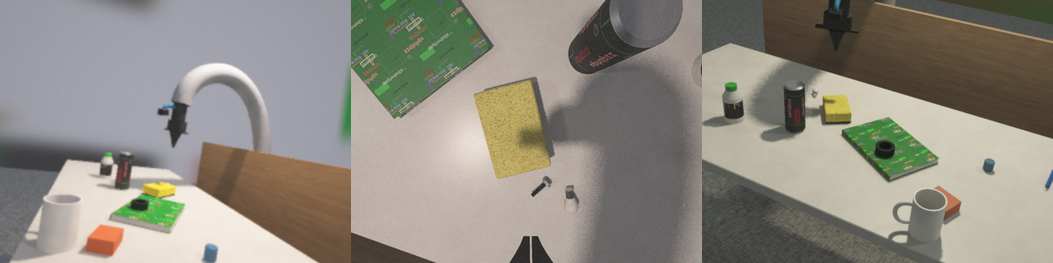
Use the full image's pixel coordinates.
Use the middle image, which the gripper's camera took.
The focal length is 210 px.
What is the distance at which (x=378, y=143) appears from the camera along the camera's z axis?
0.920 feet

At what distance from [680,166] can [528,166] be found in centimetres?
22.5

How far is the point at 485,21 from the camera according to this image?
26.7cm

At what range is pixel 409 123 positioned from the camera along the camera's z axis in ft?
0.92

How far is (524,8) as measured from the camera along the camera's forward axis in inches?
10.50

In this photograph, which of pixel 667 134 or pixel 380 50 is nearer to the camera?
pixel 380 50

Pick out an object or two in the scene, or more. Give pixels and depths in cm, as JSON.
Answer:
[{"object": "bulb", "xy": [570, 201], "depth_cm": 28.3}, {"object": "sponge", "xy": [513, 129], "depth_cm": 25.1}, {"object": "bolt", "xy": [541, 187], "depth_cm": 28.7}, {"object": "book", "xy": [411, 48], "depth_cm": 25.3}, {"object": "can", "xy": [623, 32], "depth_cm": 14.6}]

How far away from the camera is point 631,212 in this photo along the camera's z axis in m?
0.31

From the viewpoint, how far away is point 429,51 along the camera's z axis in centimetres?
25.4

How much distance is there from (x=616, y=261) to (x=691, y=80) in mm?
284

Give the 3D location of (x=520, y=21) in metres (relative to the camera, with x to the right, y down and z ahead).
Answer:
(-0.007, -0.143, 0.268)

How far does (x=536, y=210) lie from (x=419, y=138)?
19.2 cm

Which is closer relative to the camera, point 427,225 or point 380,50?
point 380,50

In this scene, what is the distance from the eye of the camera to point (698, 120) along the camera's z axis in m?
0.29

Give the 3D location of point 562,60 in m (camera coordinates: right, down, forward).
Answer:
(0.048, -0.095, 0.276)

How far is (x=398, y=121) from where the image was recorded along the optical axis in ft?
0.91

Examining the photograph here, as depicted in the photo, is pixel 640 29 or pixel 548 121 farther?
pixel 548 121

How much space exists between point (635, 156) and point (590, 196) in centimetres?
8.6
